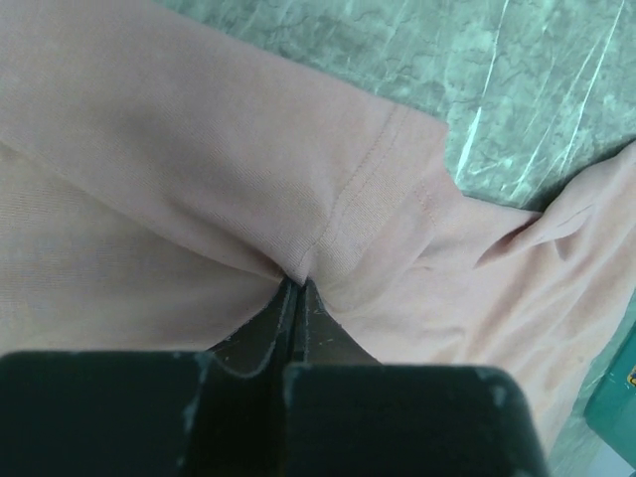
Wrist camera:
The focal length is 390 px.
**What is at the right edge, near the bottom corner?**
a teal-green object, partly in view

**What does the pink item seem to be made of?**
It seems to be made of soft, thin fabric.

**What's the distance between point (477, 173) and the t-shirt at (199, 149), in meters?**
~0.15 meters

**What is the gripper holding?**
a pinch of pink cloth

